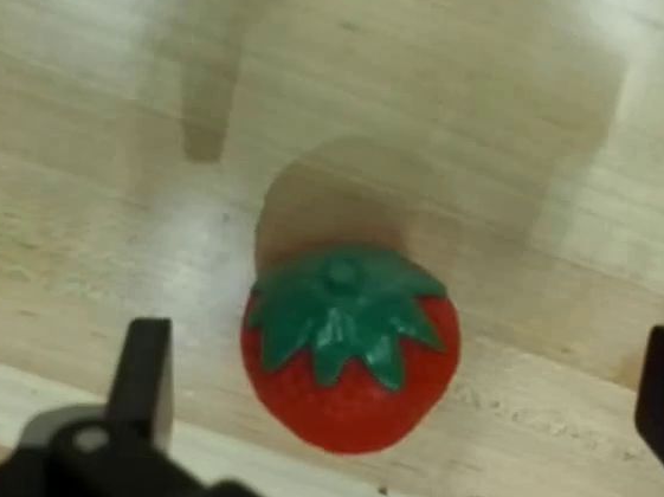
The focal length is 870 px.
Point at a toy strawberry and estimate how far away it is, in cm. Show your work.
Location: (350, 321)
Endpoints: (257, 284), (435, 402)
Span in the image = √((435 − 257)² + (402 − 284)²) = 214 px
True span ≈ 4.2 cm
Distance from the camera = focal length × true span / span in the image = 870 × 4.2 / 214 = 17.1 cm
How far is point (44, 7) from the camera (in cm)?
17.5
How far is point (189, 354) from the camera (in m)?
0.214
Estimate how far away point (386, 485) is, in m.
0.233
